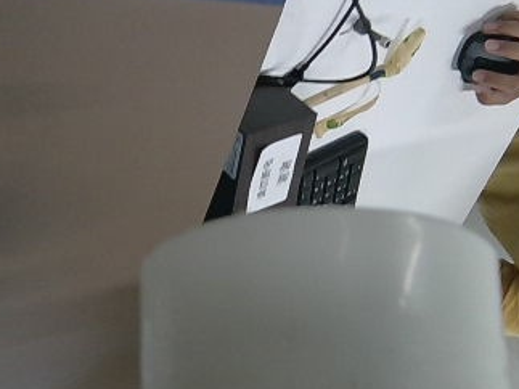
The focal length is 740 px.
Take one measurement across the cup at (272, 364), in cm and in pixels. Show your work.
Actual size ≈ 6.7 cm
Opposite edges: (140, 364), (506, 364)
Size in pixels = 506 - 140 = 366 px
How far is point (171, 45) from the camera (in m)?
0.457
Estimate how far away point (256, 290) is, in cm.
11.8
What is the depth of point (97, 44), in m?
0.422
